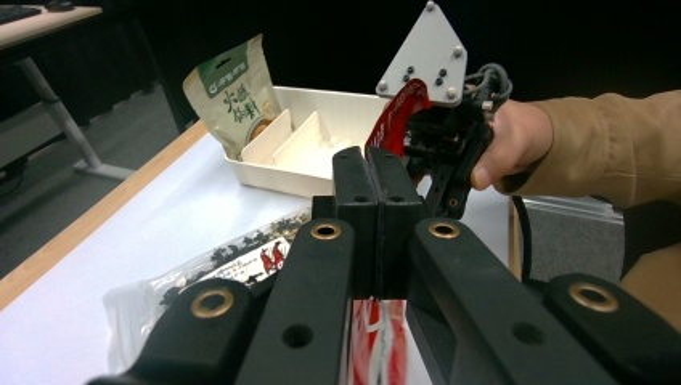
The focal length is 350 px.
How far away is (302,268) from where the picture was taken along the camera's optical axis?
0.218 feet

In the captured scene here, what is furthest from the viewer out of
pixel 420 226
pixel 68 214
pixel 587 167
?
pixel 68 214

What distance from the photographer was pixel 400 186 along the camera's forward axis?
0.094m

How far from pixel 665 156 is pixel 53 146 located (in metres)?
2.551

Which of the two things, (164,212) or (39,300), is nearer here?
(39,300)

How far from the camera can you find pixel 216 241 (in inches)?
16.72

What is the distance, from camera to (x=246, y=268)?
359 millimetres

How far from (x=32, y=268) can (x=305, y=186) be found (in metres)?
0.353

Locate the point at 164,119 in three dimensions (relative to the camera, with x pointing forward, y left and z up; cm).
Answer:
(211.4, 106.3, 44.2)

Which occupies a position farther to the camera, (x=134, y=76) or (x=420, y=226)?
(x=134, y=76)

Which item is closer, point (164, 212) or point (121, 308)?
point (121, 308)

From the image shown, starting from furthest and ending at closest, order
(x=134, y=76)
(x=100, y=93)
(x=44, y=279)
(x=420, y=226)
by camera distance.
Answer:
(x=134, y=76) > (x=100, y=93) > (x=44, y=279) > (x=420, y=226)

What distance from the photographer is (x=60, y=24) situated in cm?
107.7

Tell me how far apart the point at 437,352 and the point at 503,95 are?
214 millimetres

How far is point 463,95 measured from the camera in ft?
0.750

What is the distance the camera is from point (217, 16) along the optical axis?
113.2 cm

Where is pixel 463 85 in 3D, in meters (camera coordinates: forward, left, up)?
(0.216, -0.078, 0.066)

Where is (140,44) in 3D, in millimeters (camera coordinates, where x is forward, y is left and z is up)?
(2311, 1328, 992)

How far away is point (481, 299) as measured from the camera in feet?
0.189

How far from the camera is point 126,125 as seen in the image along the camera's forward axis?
2.086 m

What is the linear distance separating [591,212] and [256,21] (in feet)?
4.463

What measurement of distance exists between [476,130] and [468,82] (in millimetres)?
34

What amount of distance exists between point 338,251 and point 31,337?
0.431 metres
